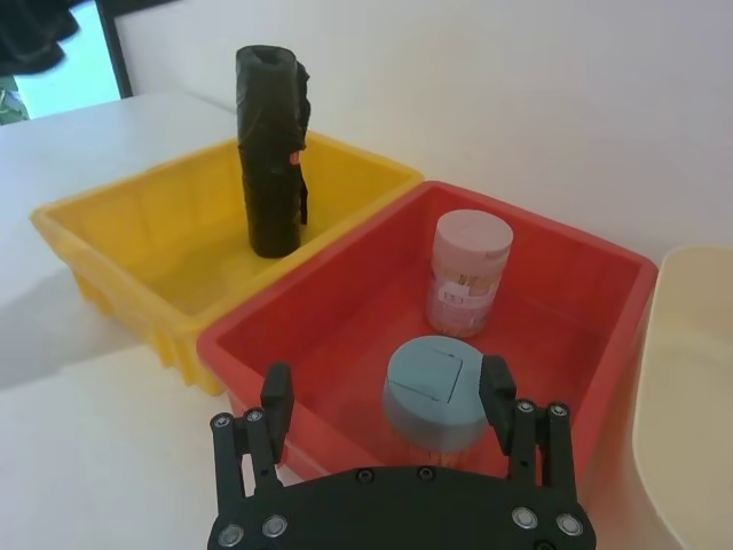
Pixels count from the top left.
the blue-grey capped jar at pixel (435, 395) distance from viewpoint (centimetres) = 18.7
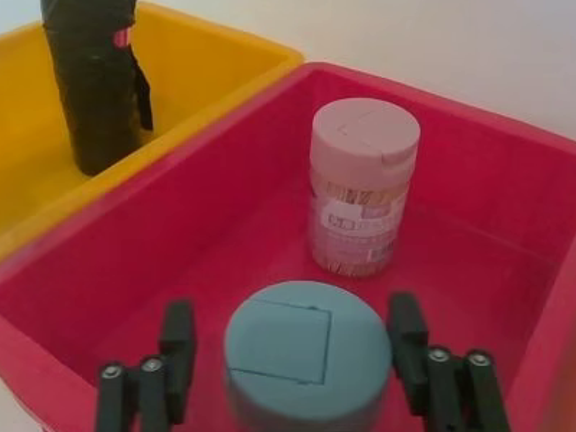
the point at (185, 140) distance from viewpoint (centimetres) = 26.9
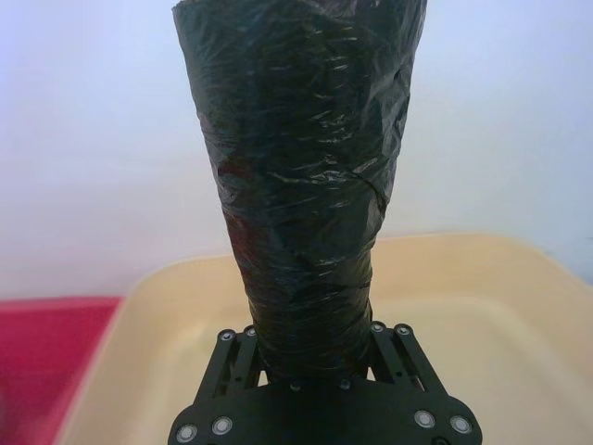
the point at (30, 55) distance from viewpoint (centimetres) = 27.9
